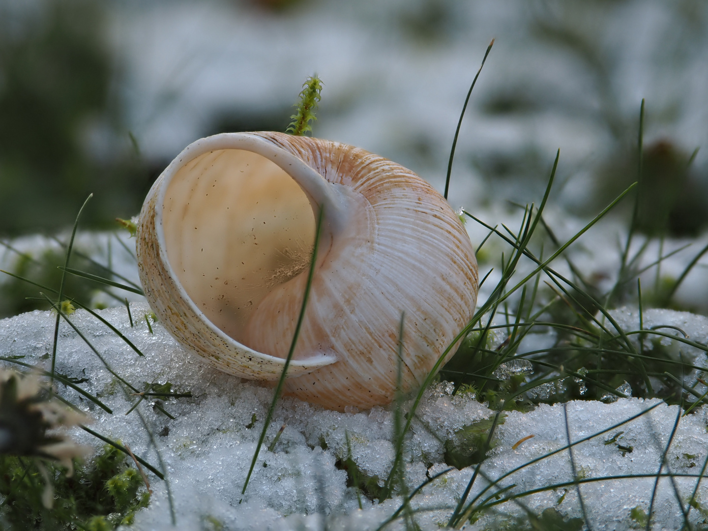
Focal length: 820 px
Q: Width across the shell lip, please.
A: About 25 mm.
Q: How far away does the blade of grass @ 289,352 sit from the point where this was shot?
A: About 81 mm.
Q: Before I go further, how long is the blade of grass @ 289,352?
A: About 29 mm.
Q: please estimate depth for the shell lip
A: About 89 mm.
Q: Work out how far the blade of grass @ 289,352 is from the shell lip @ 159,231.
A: About 20 mm.
